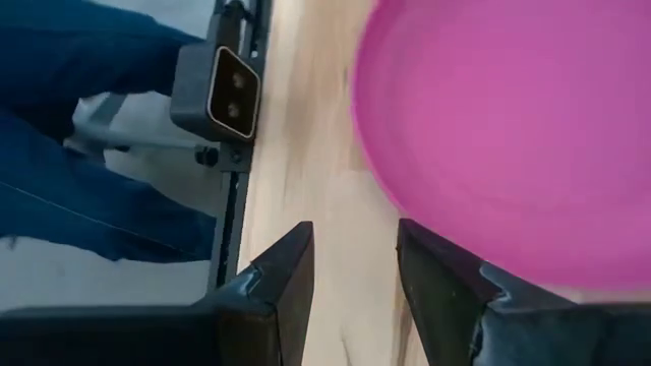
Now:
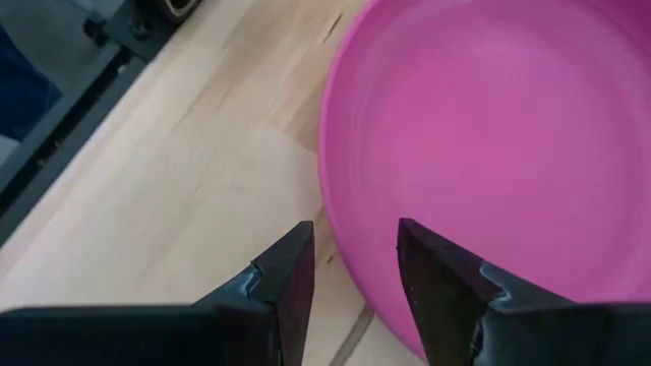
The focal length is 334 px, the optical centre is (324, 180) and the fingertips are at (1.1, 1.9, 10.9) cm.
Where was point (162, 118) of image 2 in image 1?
[273, 201]
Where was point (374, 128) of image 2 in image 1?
[406, 130]
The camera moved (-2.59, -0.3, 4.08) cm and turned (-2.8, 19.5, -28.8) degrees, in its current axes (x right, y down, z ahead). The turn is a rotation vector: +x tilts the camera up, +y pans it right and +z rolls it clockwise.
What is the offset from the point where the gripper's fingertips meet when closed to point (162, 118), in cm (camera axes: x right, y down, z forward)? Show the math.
Match in image 1: (273, 201)
Lens distortion: small, but there's too little parallax to triangulate reliably
Depth by eye ≈ 13.6 cm
Right of the camera = (x - centre x) · depth / focal length = (162 - 324) · 13.6 / 334 = -6.6 cm
Down from the camera = (y - centre y) · depth / focal length = (118 - 180) · 13.6 / 334 = -2.5 cm
Offset = (right, down, depth) - fingertips = (-6.6, -2.5, 13.6) - (1.1, 1.9, 10.9) = (-7.7, -4.4, 2.7) cm
Between the fingers? no
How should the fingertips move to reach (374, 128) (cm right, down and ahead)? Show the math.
Match in image 1: (406, 130)
Lens distortion: small
Corrected for the turn = (406, 130) rotated by (2.8, -19.5, 28.8) degrees = (313, 133)
Disparity in x = 313 - 374 = -61 px
Pixels from centre = 313 - 324 = -11 px
Depth = (focal length · move right - pixels from centre · move ahead) / disparity = (334 · (-2.59) - (-11) · 4.08) / (-61) = (-865.06 - (-44.88)) / (-61) = -820.18 / (-61) = 13.4 cm
Right of the camera = (x - centre x) · depth / focal length = (374 - 324) · 13.4 / 334 = 2.0 cm
Down from the camera = (y - centre y) · depth / focal length = (128 - 180) · 13.4 / 334 = -2.1 cm
Offset = (right, down, depth) - fingertips = (2.0, -2.1, 13.4) - (1.1, 1.9, 10.9) = (0.9, -4.0, 2.5) cm
Between the fingers? no
